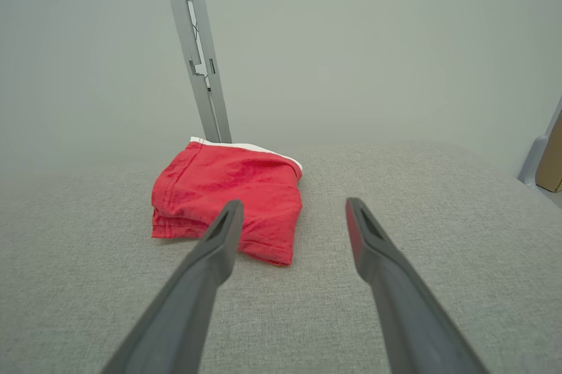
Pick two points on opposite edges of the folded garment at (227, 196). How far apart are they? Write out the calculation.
Real size ≈ 15.0 cm
Edges: (156, 180), (299, 213)
Size in pixels = √((299 − 156)² + (213 − 180)²) = 147 px
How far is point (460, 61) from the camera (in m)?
0.66
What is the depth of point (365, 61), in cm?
65.7
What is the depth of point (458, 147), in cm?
45.3
